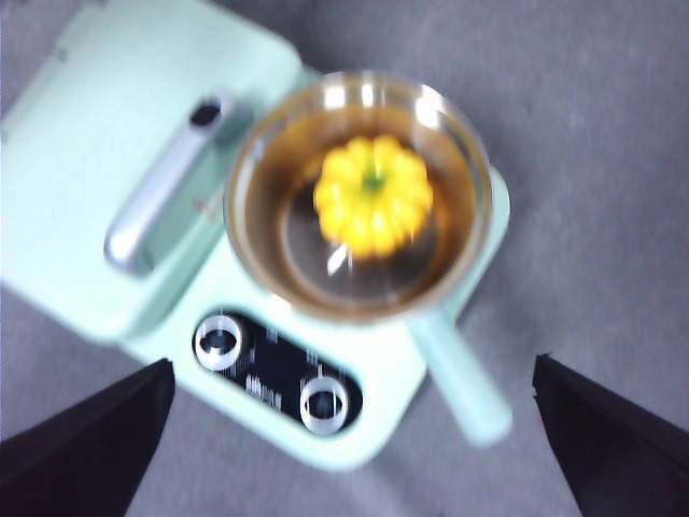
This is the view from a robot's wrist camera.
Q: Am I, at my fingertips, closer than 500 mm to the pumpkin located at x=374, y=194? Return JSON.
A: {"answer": true}
